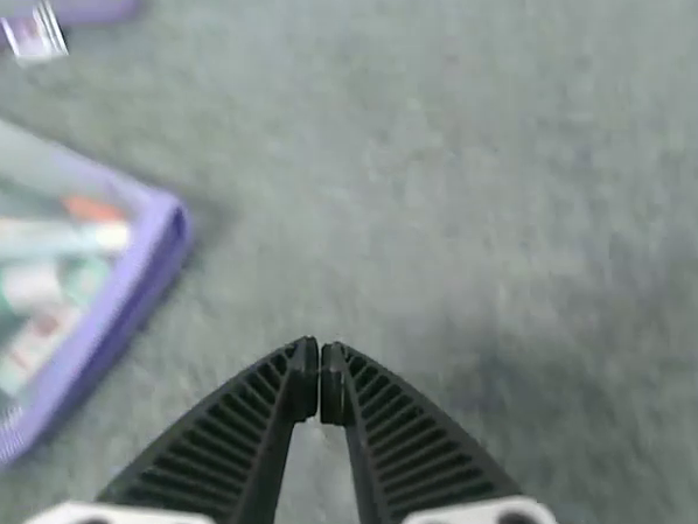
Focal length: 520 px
Can you see whether point x=508, y=74 or point x=465, y=292 is farther from the camera?
=> point x=508, y=74
Depth of point x=576, y=383 from the viewer? Answer in centimetres. No need to be exact.
=> 20
Which sits closer to the camera, point x=161, y=148 or point x=241, y=302, in this frame?
=> point x=241, y=302
Tell me the distance between the camera and point x=584, y=444. Answer in centimetres. No need to be exact.
=> 19
distance point x=576, y=383 and point x=508, y=74
Answer in centimetres. No need to be exact.
=> 17
What's the distance to point x=228, y=521 from the camera position? Answer in centimetres. No need to be exact.
=> 8
